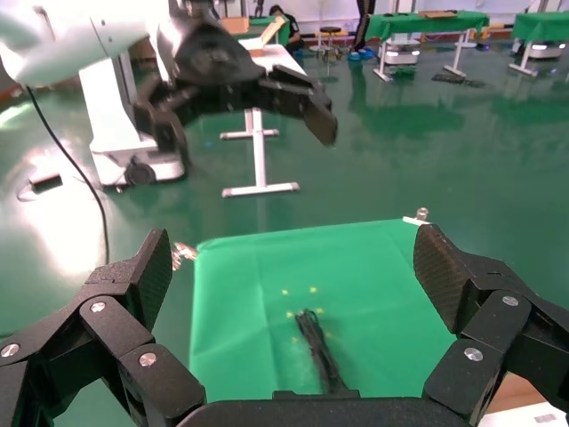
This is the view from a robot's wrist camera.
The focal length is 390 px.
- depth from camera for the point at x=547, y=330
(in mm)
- Close to 98 mm.
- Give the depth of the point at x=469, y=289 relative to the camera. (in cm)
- Close to 11.4 cm.
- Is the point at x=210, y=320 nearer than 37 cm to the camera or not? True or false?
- False
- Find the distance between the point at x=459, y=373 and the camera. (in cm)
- About 7.6 cm from the camera.
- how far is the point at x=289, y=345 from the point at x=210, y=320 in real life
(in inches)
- Just about 5.9 in.
